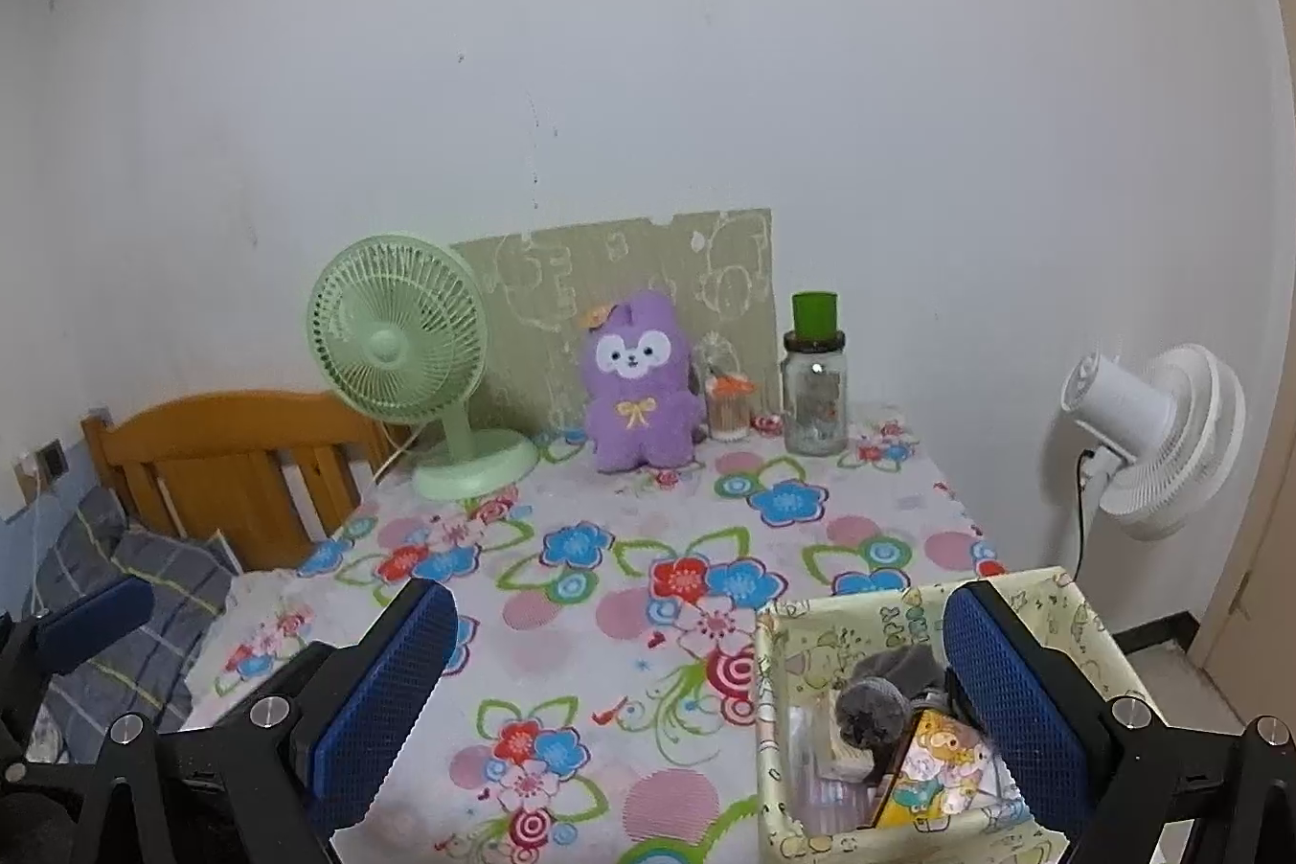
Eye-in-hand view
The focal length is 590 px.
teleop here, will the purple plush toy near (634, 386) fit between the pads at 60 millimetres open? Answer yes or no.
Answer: no
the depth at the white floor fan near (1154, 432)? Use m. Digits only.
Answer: 0.619
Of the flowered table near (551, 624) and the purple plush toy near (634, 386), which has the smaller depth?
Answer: flowered table
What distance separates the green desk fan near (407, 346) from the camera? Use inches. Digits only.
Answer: 21.9
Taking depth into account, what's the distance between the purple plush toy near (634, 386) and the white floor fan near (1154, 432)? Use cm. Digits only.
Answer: 69.3
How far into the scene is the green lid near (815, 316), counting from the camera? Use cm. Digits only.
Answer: 64.2
